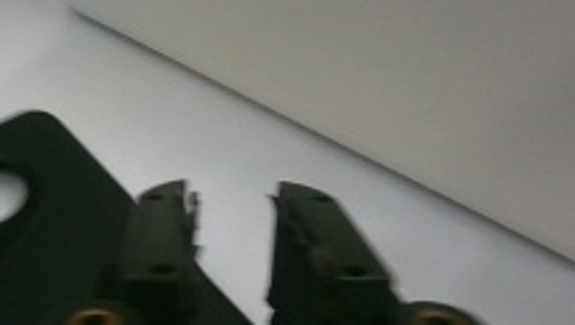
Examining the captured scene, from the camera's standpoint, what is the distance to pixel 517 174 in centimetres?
20.0

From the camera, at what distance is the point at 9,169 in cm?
19.0

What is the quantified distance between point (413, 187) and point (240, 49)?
84 mm

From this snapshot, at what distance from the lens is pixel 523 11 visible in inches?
6.67

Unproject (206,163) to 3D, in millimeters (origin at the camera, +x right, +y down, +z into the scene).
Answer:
(-31, 1, 220)

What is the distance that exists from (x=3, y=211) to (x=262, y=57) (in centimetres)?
11.1

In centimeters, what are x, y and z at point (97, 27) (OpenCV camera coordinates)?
(-9.1, -6.4, 27.0)

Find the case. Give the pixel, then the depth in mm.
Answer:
(1,254), 164 mm

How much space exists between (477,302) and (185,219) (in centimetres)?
13.4

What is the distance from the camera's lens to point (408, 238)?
212 millimetres

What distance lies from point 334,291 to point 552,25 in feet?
0.39

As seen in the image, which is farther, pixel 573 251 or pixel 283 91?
pixel 283 91

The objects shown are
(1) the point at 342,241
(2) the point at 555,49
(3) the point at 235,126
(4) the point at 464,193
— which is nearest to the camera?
(1) the point at 342,241

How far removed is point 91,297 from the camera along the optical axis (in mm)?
162

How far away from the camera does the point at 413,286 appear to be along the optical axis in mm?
198

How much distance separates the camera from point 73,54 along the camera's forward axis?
0.25 metres

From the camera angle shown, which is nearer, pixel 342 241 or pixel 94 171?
pixel 342 241

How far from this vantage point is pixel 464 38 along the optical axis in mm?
182
